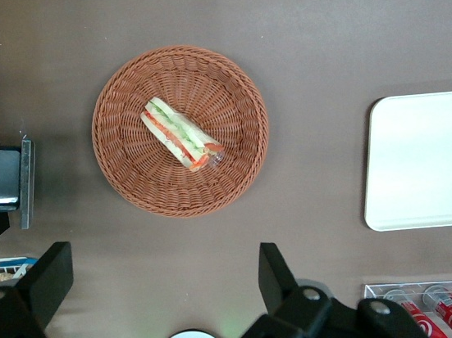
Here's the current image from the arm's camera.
<question>Tell me if the round reddish-brown wicker basket at (195, 79) is up or down from the triangular white-bread sandwich in this photo.</question>
<answer>up</answer>
<question>Quick check: is the triangular white-bread sandwich left or right of the hand in the frame?</question>
<answer>right</answer>
<question>Which side of the gripper jaws is the round reddish-brown wicker basket at (195, 79) on in the image, right or left?</question>
<answer>right</answer>
